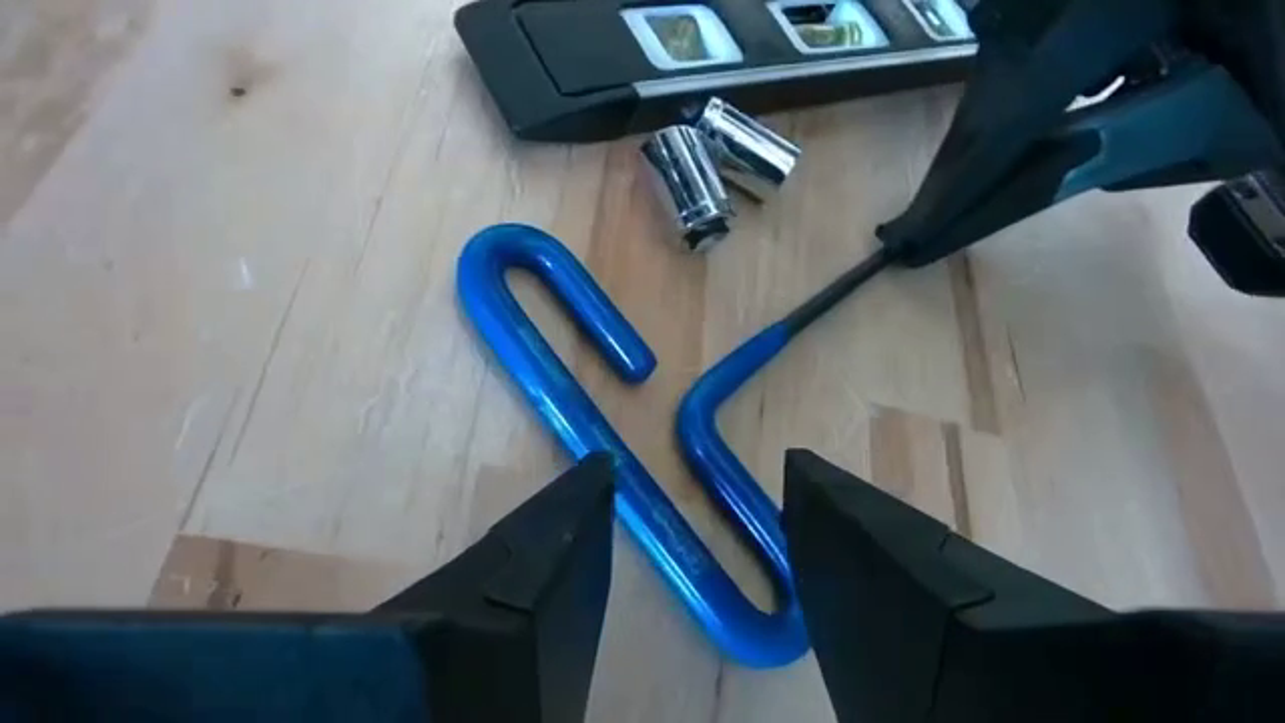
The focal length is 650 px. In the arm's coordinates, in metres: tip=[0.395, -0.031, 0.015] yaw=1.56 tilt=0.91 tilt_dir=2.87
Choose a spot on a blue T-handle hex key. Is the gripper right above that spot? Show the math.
Blue T-handle hex key: at (601, 434)
Going straight down, the gripper lands at: (671, 510)
Error right in the picture ≈ -0.014 m
Error up in the picture ≈ 0.013 m
Picture right, in the arm's axes = (cos(yaw), sin(yaw)) = (cos(1.56), sin(1.56)) = (0.011, 1.000)
Picture up, in the arm's axes = (-sin(yaw), cos(yaw)) = (-1.000, 0.011)
Move = error right × picture right + error up × picture up = -0.014 × (0.011, 1.000) + 0.013 × (-1.000, 0.011) = (-0.013, -0.014) m
Goal = tip + move = (0.395, -0.031) + (-0.013, -0.014) = (0.382, -0.045) m
Distance to move = √((-0.013)² + (-0.014)²) = 0.019 m
Lined up (within 0.02 m)? 0.019 < 0.02, so yes
